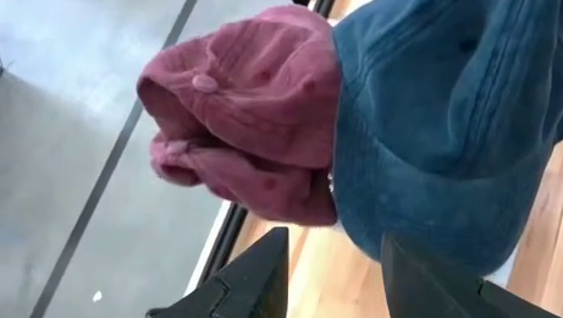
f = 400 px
Measured point to point, the dark red hat at column 243, row 115 and the point at column 77, row 62 are 237.3 centimeters apart.
In camera coordinates, the blue hat at column 458, row 107 has a depth of 22.6 centimeters.
From the lens, the dark red hat at column 243, row 115 is about 27.0 centimeters away.
Taking depth into account, the blue hat at column 458, row 107 and the point at column 120, row 22 are 238.7 centimeters apart.
In this image, the depth of the point at column 469, row 166 is roughly 24.0 centimeters.
The camera depth at the point at column 139, row 9 is 225.3 centimeters.
The extra depth of the point at column 120, row 22 over the point at column 269, row 48 is 193.2 centimeters.
